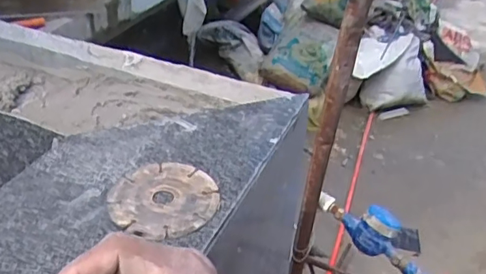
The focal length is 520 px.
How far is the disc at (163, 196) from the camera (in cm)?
47.5
